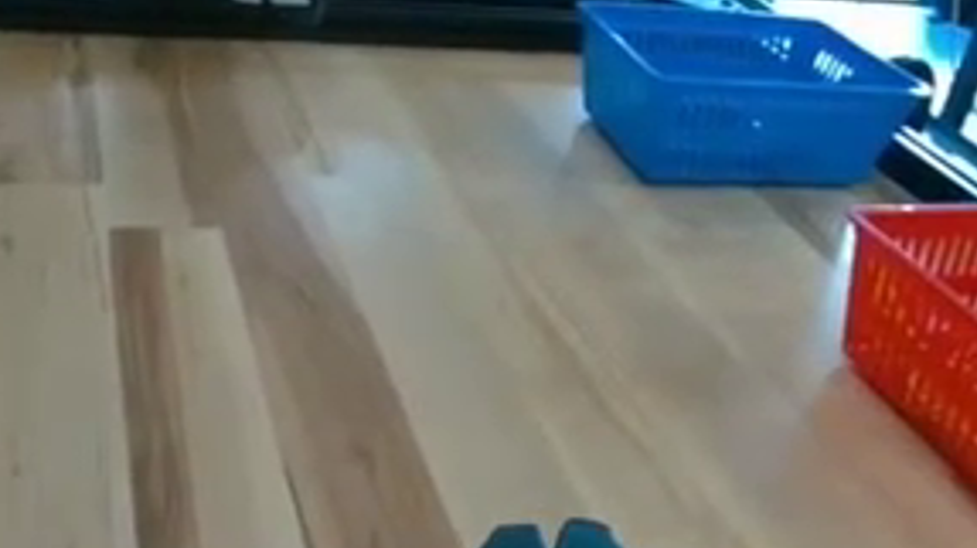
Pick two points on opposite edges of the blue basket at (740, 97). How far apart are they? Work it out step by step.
Real span ≈ 16.2 cm
Edges: (588, 91), (918, 100)
Span in the image = √((918 − 588)² + (100 − 91)²) = 330 px
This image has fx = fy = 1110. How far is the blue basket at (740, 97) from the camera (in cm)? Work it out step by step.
Distance from the camera = focal length × real span ÷ span in the image = 1110 × 16.2 ÷ 330 = 54.5 cm
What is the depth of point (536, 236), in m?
0.478
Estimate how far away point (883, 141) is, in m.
0.556
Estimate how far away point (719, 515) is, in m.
0.344
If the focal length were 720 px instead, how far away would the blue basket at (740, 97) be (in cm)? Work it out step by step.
Distance from the camera = focal length × real span ÷ span in the image = 720 × 16.2 ÷ 330 = 35.3 cm
